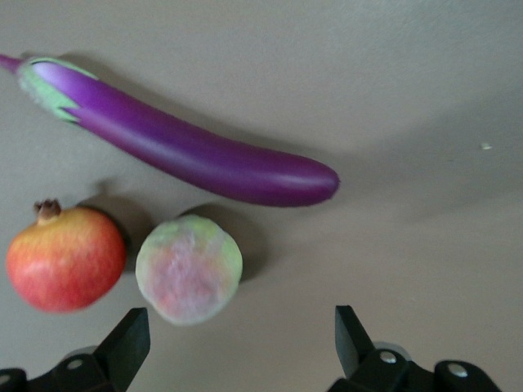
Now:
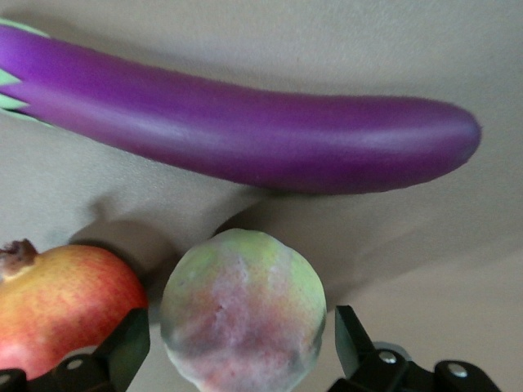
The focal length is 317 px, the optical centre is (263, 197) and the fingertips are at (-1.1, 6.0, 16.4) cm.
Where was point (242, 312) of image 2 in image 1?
[187, 263]
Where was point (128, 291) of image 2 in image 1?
[117, 244]
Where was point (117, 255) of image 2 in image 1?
[111, 219]
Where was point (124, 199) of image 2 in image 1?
[122, 183]
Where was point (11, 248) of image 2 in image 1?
[48, 203]
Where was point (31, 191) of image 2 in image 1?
[58, 168]
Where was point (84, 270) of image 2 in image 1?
[92, 226]
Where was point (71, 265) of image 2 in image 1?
[84, 221]
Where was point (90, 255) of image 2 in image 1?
[95, 216]
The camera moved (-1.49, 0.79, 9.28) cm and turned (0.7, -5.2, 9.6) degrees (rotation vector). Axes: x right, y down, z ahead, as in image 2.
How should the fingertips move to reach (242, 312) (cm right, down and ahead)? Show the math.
Same point in image 1: (187, 263)
Lens distortion: small
Without the rotation = (187, 263) rotated by (-0.7, 5.2, -9.6) degrees = (229, 275)
Parallax in y = 275 - 312 = -37 px
Pixels from centre = 275 - 197 = 78 px
Depth = (focal length * move down - pixels from centre * move ahead) / parallax = (317 * 0.79 - 78 * 9.28) / (-37) = (250.43 - 723.84) / (-37) = -473.41 / (-37) = 12.8 cm
Right of the camera = (x - centre x) * depth / focal length = (242 - 263) * 12.8 / 317 = -0.8 cm
Down from the camera = (y - centre y) * depth / focal length = (312 - 197) * 12.8 / 317 = 4.6 cm
From the fingertips = (right, down, depth) - fingertips = (-0.8, 4.6, 12.8) - (-1.1, 6.0, 16.4) = (0.3, -1.4, -3.6) cm
Is that point where the fingertips would close? maybe
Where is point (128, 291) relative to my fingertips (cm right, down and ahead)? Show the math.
Same point in image 1: (117, 244)
Lens distortion: small
Without the rotation = (117, 244) rotated by (-0.7, 5.2, -9.6) degrees = (160, 267)
Parallax in x = 160 - 128 = 32 px
Pixels from centre = 160 - 263 = -103 px
Depth = (focal length * move right - pixels from centre * move ahead) / parallax = (317 * (-1.49) - (-103) * 9.28) / 32 = (-472.33 - (-955.84)) / 32 = 483.51 / 32 = 15.1 cm
Right of the camera = (x - centre x) * depth / focal length = (128 - 263) * 15.1 / 317 = -6.4 cm
Down from the camera = (y - centre y) * depth / focal length = (291 - 197) * 15.1 / 317 = 4.5 cm
From the fingertips = (right, down, depth) - fingertips = (-6.4, 4.5, 15.1) - (-1.1, 6.0, 16.4) = (-5.3, -1.5, -1.3) cm
Is that point where the fingertips would close? no
